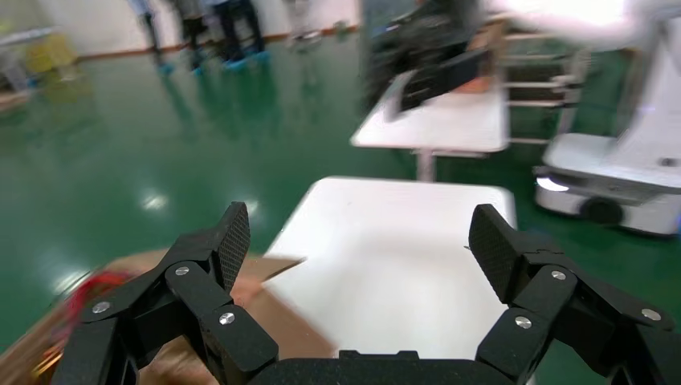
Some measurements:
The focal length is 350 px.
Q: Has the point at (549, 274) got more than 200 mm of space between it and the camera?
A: No.
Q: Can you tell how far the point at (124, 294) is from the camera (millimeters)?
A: It's about 97 mm away.
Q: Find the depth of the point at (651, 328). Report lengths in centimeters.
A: Approximately 8.6 cm.
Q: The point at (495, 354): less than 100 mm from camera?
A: Yes.
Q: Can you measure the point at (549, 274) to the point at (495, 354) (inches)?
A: Roughly 1.6 in in a straight line.
